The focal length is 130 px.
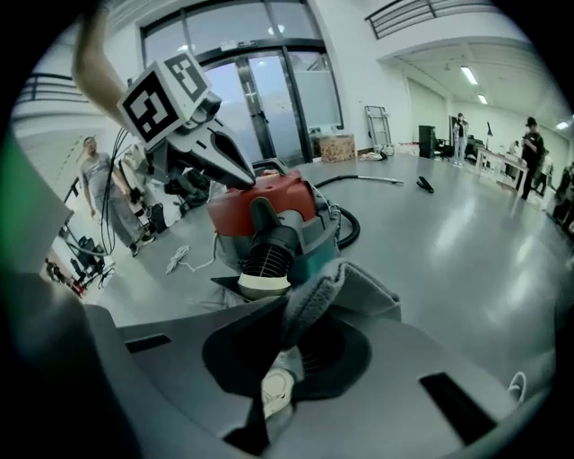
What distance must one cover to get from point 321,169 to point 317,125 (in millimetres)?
1331

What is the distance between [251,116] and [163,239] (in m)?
2.494

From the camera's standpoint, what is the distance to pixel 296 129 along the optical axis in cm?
238.0

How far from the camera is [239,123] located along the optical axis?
202.2 centimetres

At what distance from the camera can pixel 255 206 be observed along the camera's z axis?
0.192 meters

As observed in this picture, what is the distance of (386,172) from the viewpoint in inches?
57.74

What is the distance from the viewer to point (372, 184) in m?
1.239

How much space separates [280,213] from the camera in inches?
8.47

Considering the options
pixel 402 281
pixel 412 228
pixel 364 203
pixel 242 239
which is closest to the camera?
pixel 242 239

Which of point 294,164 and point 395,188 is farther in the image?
point 294,164

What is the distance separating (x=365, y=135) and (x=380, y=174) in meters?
1.893

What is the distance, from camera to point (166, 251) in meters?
1.120

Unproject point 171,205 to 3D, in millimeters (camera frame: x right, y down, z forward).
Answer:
(-2001, -429, 1839)

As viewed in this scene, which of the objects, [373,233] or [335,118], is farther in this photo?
[335,118]

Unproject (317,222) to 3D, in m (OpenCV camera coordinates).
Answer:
(0.053, -0.016, 0.259)

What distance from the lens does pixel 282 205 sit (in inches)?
8.50

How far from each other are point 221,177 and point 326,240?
0.214 m
